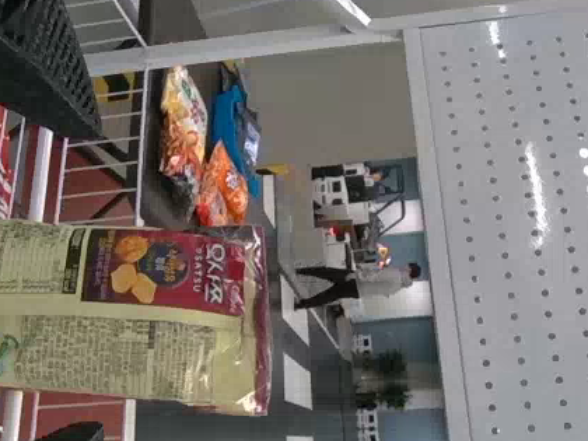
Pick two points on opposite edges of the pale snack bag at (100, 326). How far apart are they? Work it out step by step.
Real size ≈ 12.0 cm
Edge pixels: (100, 393), (101, 228)
Size in pixels = √((101 − 100)² + (393 − 228)²) = 165 px
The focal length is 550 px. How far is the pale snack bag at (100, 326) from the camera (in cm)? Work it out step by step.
Depth = focal length × real size / size in pixels = 550 × 12.0 / 165 = 40.0 cm
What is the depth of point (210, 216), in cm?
146.5
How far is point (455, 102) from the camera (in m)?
0.464
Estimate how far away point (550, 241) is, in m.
0.420
